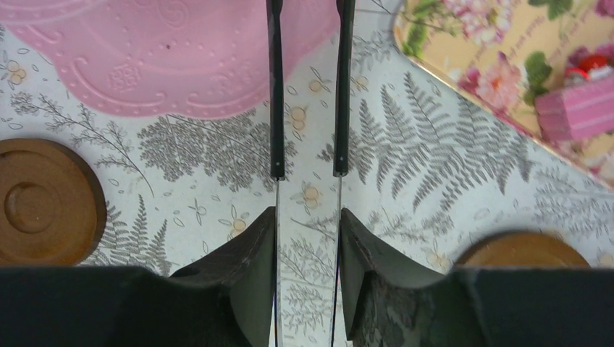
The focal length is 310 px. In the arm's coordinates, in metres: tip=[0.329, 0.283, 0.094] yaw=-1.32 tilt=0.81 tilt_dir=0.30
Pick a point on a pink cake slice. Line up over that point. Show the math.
Pink cake slice: at (574, 108)
Going straight down, the gripper lands at: (315, 193)
Offset right in the image ≈ 0.164 m
Offset up in the image ≈ 0.057 m
Image right, in the arm's axes = (cos(yaw), sin(yaw)) = (cos(-1.32), sin(-1.32)) = (0.248, -0.969)
Image up, in the arm's axes = (-sin(yaw), cos(yaw)) = (0.969, 0.248)
Move = offset right · image right + offset up · image up = 0.164 · (0.248, -0.969) + 0.057 · (0.969, 0.248) = (0.096, -0.145) m
Target = tip + move = (0.329, 0.283) + (0.096, -0.145) = (0.425, 0.138) m
Length of the move = √(0.096² + (-0.145)²) = 0.174 m
Already lined up (within 0.02 m)? 0.174 ≥ 0.02, so no
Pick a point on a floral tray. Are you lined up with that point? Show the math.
Floral tray: at (497, 47)
Going straight down, the gripper lands at: (315, 193)
Offset right in the image ≈ 0.129 m
Offset up in the image ≈ 0.104 m
Image right, in the arm's axes = (cos(yaw), sin(yaw)) = (cos(-1.32), sin(-1.32)) = (0.248, -0.969)
Image up, in the arm's axes = (-sin(yaw), cos(yaw)) = (0.969, 0.248)
Move = offset right · image right + offset up · image up = 0.129 · (0.248, -0.969) + 0.104 · (0.969, 0.248) = (0.133, -0.099) m
Target = tip + move = (0.329, 0.283) + (0.133, -0.099) = (0.462, 0.184) m
Length of the move = √(0.133² + (-0.099)²) = 0.166 m
Lined up (within 0.02 m)? 0.166 ≥ 0.02, so no
